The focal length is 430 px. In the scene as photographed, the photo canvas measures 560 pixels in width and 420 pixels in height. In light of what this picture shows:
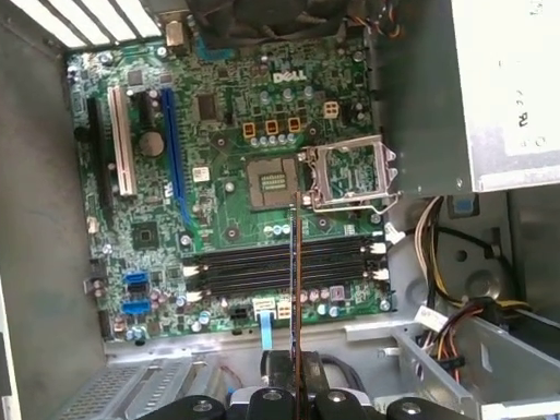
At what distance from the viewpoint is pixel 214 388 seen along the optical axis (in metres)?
0.316

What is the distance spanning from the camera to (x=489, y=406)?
21.4cm

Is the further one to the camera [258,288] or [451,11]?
[258,288]

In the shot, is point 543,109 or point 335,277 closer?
point 543,109

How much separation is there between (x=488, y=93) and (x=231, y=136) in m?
0.199

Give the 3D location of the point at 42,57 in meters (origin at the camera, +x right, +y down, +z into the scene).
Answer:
(-0.181, -0.116, 0.323)

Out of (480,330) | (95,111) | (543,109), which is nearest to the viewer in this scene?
(543,109)

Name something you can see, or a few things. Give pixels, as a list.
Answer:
- ram (294, 283)

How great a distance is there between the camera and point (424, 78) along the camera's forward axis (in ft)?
0.864

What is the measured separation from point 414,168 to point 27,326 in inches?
10.65

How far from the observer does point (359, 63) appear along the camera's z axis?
0.357 meters

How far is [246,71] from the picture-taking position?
14.02 inches

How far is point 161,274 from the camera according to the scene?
0.354 metres

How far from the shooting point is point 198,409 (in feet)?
0.344

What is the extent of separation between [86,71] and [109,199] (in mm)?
107

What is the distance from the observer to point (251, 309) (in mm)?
355

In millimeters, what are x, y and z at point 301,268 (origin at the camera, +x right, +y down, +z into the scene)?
(17, 48, 350)

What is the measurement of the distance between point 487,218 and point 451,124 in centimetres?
16.9
